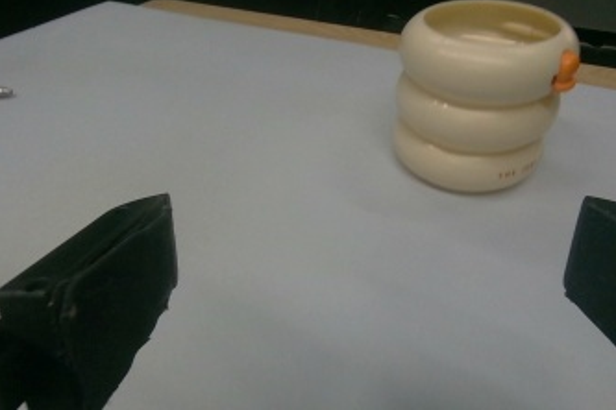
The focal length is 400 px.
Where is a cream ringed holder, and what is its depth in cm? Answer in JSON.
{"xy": [483, 96], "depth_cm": 22.1}
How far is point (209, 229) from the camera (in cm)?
25.5
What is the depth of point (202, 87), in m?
0.40
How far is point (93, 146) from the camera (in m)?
0.33
